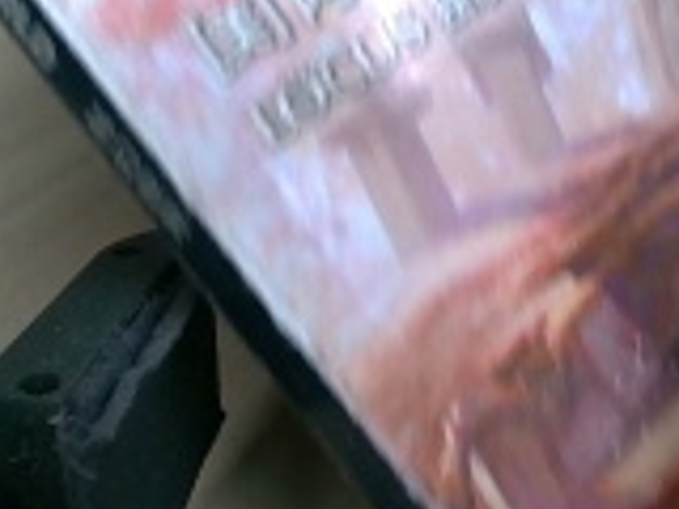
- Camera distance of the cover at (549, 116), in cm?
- 8.3 centimeters
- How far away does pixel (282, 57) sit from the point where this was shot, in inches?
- 2.9 inches
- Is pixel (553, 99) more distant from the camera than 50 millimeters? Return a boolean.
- true
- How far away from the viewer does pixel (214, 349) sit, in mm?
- 92 millimeters
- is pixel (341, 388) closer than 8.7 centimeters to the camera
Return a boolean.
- true
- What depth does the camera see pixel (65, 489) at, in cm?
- 6.4 centimeters
